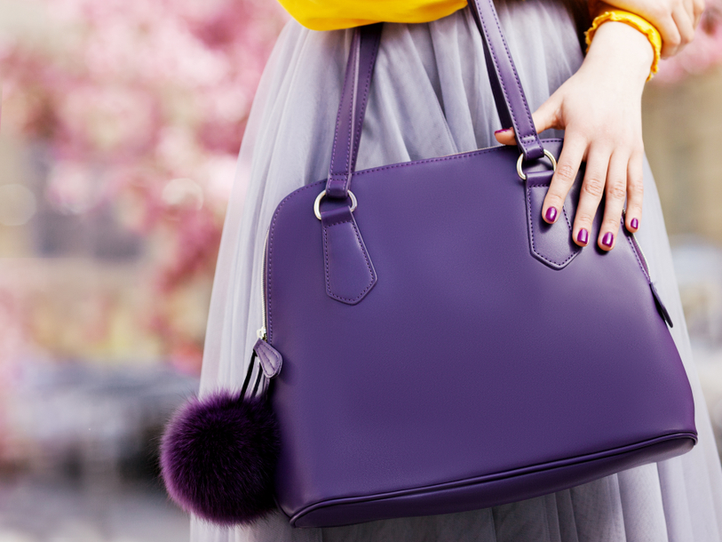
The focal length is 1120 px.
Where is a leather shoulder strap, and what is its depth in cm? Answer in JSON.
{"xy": [352, 108], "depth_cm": 97.8}
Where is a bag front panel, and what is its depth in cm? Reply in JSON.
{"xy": [457, 339], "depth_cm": 90.6}
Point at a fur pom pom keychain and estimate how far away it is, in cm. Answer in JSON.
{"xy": [224, 453], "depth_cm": 88.6}
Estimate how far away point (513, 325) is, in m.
0.91
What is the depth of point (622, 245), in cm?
95.1
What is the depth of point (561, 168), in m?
0.94
